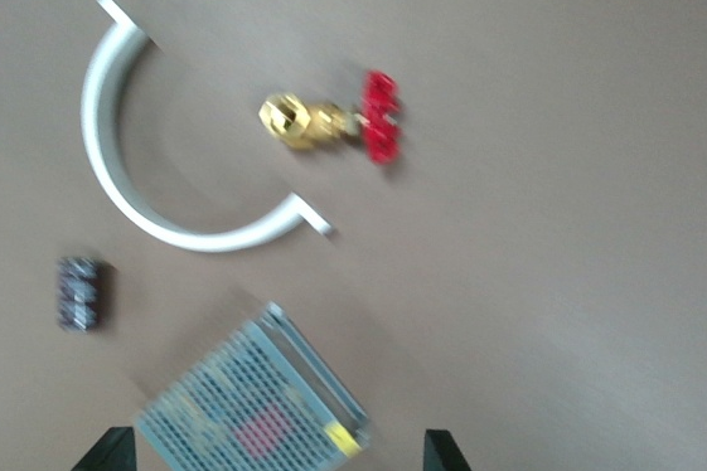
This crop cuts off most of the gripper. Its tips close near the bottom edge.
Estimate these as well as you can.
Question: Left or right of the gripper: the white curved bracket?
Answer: left

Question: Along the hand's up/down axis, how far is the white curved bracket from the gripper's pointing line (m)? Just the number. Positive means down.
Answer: -0.187

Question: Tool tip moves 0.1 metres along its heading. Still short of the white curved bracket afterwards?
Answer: Yes

